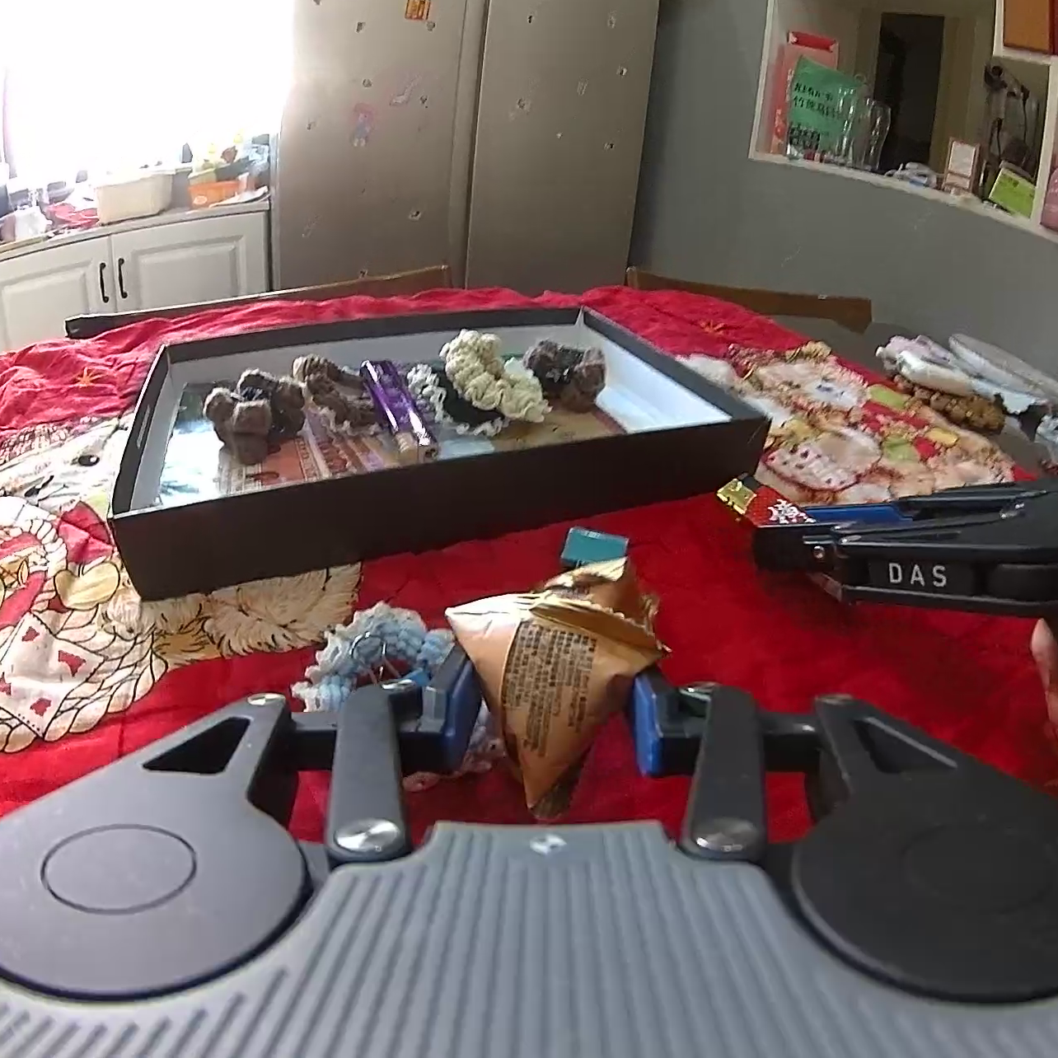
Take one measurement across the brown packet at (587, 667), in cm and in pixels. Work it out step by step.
Actual size: about 4.1 cm
Endpoints: (490, 710), (655, 638)
Size in the image = sqrt((655 - 490)^2 + (710 - 638)^2) = 180 px
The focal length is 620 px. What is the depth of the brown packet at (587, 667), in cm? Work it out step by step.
Distance = focal length * actual size / size in the image = 620 * 4.1 / 180 = 14.1 cm
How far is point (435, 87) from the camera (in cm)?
111.8
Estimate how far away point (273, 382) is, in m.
0.303
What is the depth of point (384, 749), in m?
0.081
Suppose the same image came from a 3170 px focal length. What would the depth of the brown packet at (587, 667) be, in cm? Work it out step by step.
Distance = focal length * actual size / size in the image = 3170 * 4.1 / 180 = 72.2 cm
